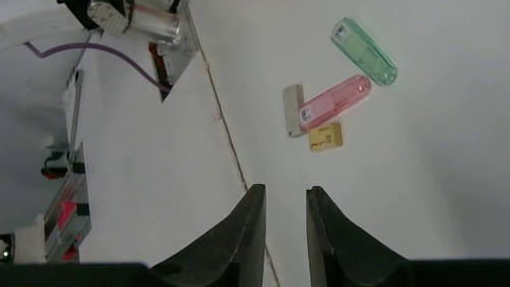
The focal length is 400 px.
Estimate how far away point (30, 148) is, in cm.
131.8
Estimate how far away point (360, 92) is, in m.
0.367
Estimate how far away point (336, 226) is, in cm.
10.2
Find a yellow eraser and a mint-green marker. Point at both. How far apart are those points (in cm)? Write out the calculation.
Yellow eraser: pixel (326, 137), depth: about 38.6 cm
Mint-green marker: pixel (350, 37), depth: about 37.3 cm
Offset across the image: about 9.6 cm
Depth offset = 38.6 - 37.3 = 1.3 cm
Straight-line distance = sqrt(offset across the image^2 + depth offset^2) = sqrt(9.6^2 + 1.3^2) = 9.7 cm
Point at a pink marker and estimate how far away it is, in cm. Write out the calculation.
Position in the image: (321, 108)
Edge pixels: (327, 90), (340, 112)
Apparent size = sqrt((340 - 327)^2 + (112 - 90)^2) = 26 px
Real size: about 2.6 cm
Depth = focal length * real size / apparent size = 400 * 2.6 / 26 = 40.0 cm
